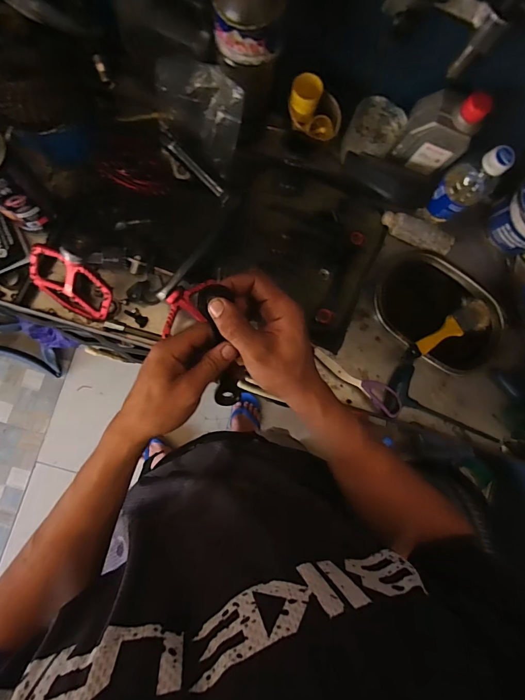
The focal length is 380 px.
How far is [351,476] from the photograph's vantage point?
14.76 inches

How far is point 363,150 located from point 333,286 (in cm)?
19.5

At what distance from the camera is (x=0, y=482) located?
50.51 inches

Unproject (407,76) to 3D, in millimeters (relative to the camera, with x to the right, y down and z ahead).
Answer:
(190, -360, 498)

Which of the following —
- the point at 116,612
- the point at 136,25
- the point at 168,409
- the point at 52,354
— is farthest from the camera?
the point at 52,354

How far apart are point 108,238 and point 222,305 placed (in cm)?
30.1

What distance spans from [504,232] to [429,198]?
0.140m

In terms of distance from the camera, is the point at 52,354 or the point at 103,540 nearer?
the point at 103,540

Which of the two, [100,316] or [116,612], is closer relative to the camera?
[116,612]

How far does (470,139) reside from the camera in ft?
1.587

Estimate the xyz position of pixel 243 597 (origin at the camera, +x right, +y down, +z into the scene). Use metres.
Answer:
(-0.012, 0.148, 0.226)

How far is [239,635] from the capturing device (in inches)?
7.94

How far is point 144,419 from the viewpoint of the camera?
1.113 ft

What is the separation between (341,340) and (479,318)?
218mm

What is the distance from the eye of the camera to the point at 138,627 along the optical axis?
219 mm

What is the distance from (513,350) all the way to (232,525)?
0.550 metres

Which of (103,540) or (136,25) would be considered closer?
(103,540)

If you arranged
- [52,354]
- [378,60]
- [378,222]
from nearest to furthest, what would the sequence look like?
[378,60] < [378,222] < [52,354]

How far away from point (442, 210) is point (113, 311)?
511mm

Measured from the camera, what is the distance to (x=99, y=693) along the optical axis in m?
0.182

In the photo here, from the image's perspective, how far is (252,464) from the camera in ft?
1.588

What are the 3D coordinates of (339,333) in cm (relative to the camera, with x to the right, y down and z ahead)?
(12.0, -2.5, 59.0)

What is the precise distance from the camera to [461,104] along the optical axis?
46.9cm
